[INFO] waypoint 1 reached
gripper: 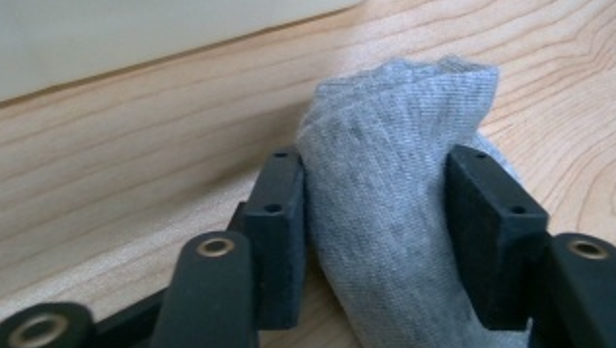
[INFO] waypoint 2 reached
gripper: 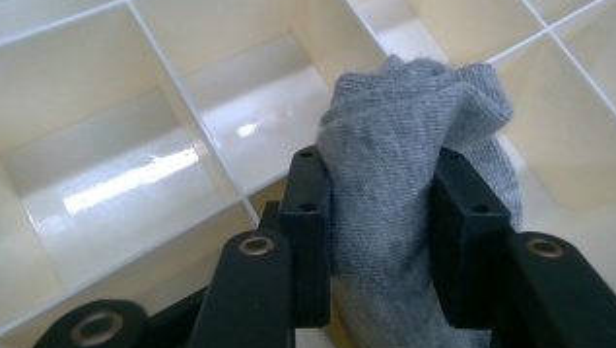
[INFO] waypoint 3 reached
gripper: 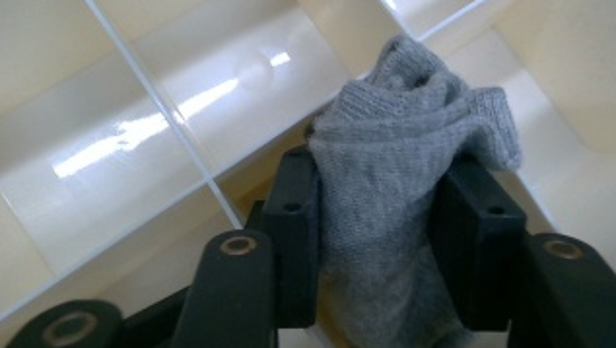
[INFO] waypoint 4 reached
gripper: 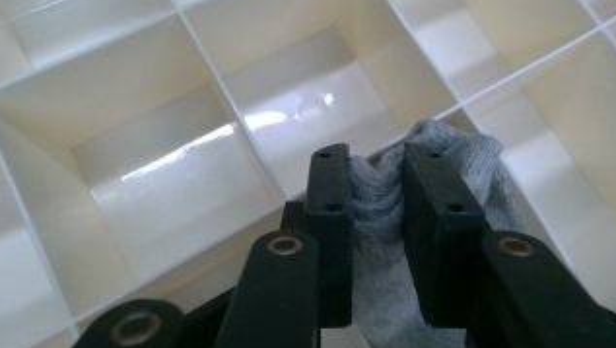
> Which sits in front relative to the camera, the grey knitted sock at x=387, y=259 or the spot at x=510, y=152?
the grey knitted sock at x=387, y=259
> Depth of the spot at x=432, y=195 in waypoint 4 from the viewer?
0.076 m
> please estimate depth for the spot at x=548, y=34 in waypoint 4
0.145 m
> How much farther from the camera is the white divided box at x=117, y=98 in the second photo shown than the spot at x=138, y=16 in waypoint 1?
0.059 m
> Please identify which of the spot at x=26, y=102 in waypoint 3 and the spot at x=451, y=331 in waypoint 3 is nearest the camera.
the spot at x=451, y=331 in waypoint 3
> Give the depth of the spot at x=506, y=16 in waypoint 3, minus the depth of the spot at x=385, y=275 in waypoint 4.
0.052 m
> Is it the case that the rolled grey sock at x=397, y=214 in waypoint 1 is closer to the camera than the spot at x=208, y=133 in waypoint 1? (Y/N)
Y
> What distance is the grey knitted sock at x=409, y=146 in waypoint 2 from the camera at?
0.085 m
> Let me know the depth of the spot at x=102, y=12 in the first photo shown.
0.085 m
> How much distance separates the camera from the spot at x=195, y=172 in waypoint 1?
0.109 m
